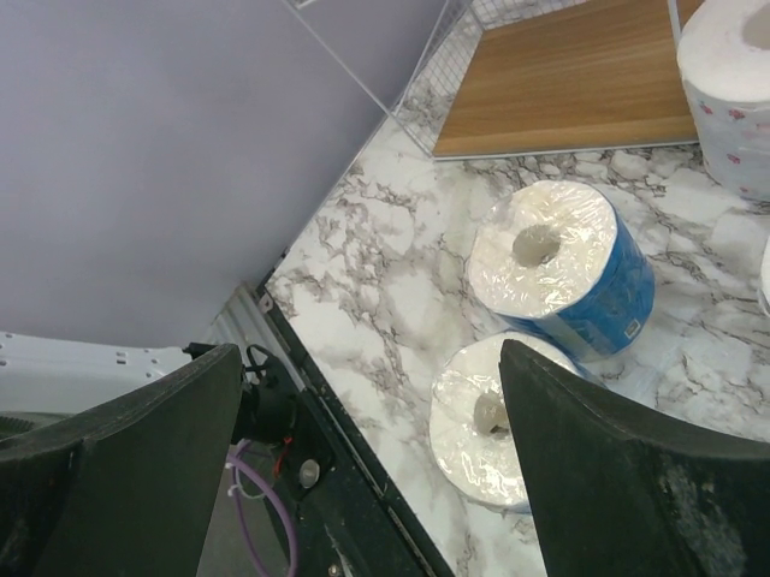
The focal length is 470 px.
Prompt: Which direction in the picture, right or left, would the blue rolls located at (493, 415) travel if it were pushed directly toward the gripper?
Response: Left

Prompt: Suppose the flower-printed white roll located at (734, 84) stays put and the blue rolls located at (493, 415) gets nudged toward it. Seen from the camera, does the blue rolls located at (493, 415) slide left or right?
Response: Right

